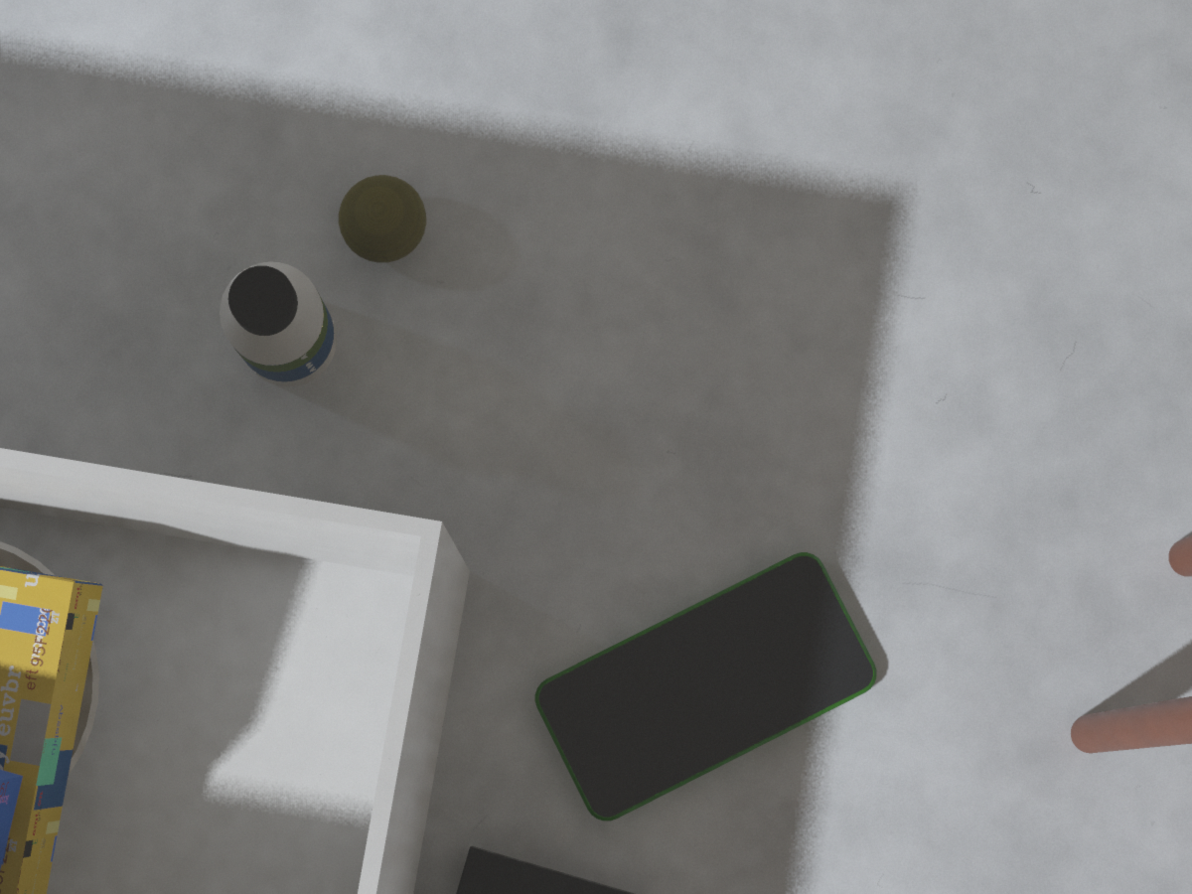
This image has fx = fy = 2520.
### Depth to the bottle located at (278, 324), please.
1.14 m

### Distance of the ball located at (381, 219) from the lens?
1.20 m

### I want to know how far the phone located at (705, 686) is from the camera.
1.21 m

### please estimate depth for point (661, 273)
1.24 m

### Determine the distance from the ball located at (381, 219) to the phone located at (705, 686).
0.27 m

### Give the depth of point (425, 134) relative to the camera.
1.25 m

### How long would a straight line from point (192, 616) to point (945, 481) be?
0.37 m

